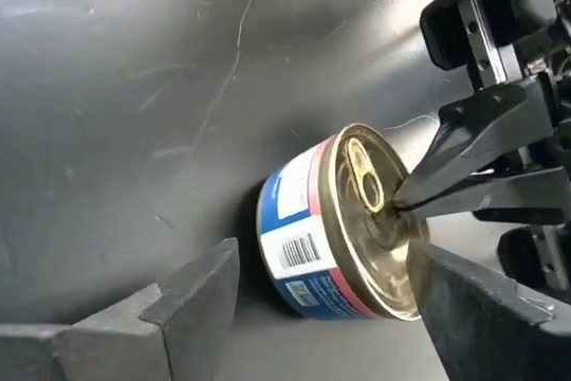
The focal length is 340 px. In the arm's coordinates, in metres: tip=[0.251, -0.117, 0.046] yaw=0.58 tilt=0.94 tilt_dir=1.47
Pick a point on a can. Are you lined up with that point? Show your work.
Can: at (333, 228)
Going straight down, the gripper lands at: (239, 268)
Error right in the image ~ 0.009 m
Error up in the image ~ 0.011 m
Image right, in the arm's axes = (cos(yaw), sin(yaw)) = (cos(0.58), sin(0.58)) = (0.836, 0.548)
Image up, in the arm's axes = (-sin(yaw), cos(yaw)) = (-0.548, 0.836)
Move = error right * image right + error up * image up = 0.009 * (0.836, 0.548) + 0.011 * (-0.548, 0.836) = (0.001, 0.014) m
Target = tip + move = (0.251, -0.117) + (0.001, 0.014) = (0.252, -0.103) m
Distance to move = sqrt(0.001**2 + 0.014**2) = 0.014 m
Lined up (within 0.02 m)? 0.014 < 0.02, so yes
